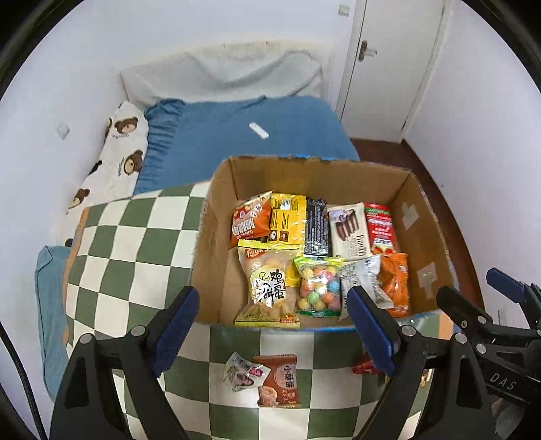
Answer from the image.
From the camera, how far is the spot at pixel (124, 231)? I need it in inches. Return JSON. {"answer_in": 13.5}
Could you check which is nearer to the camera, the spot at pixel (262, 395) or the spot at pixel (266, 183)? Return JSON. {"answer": "spot at pixel (262, 395)"}
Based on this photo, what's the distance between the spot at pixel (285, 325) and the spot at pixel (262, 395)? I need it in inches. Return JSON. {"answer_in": 4.8}
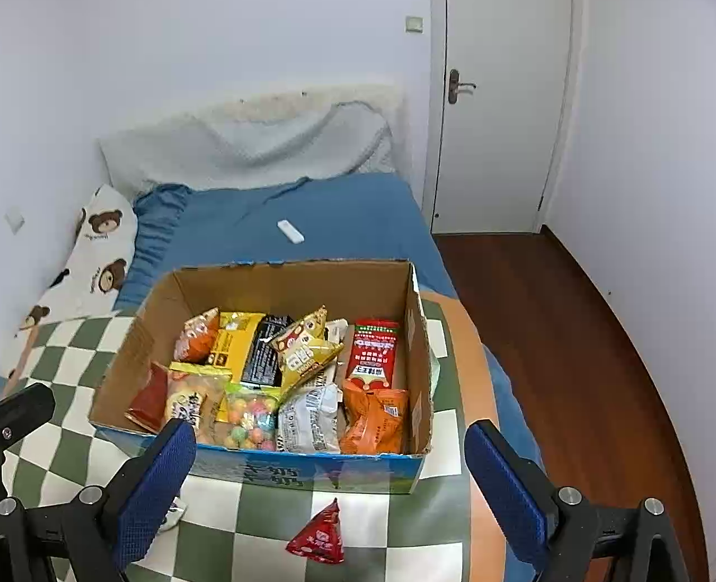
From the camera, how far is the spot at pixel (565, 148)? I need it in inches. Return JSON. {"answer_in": 66.2}
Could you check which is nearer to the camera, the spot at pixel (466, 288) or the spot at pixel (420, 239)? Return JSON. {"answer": "spot at pixel (420, 239)"}
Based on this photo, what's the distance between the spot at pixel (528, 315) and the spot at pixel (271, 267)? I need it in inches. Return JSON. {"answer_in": 60.2}
